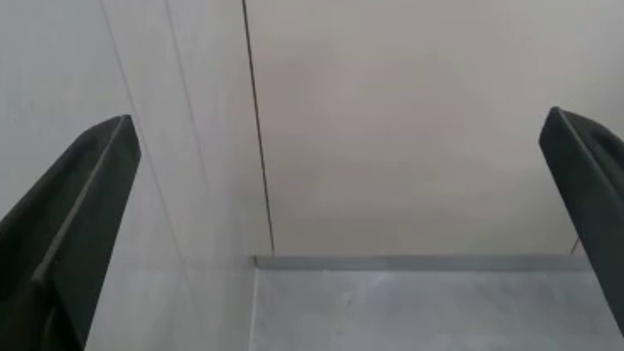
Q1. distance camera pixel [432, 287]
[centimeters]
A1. 85.3 centimeters

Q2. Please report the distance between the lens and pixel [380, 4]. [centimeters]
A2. 58.4 centimeters

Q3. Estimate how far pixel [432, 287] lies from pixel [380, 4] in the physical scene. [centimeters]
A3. 46.0 centimeters

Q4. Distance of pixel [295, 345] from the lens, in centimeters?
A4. 78.5 centimeters

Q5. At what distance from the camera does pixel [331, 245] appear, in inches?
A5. 35.1 inches

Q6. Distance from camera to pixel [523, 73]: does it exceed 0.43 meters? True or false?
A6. true

